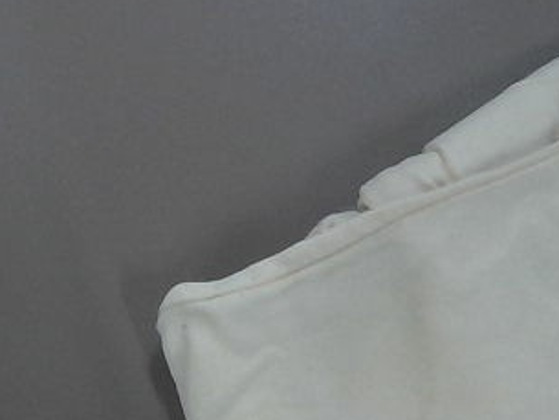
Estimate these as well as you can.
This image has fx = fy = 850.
What depth does the camera see the surface at <444, 11> at? 29.7 cm
Checking: how far is the surface at <231, 184> from my camera right now? 27.4 cm
Range to the surface at <343, 145>? 28.0 cm
Would you say the surface at <301, 263> lies more than 50 cm from where the camera is? Write 1 for yes and 0 for no. 0
Let me know the depth of the surface at <213, 140>. 27.9 cm
Taking depth into account, what's the distance between the surface at <231, 184> and the surface at <444, 11>? 9.7 cm
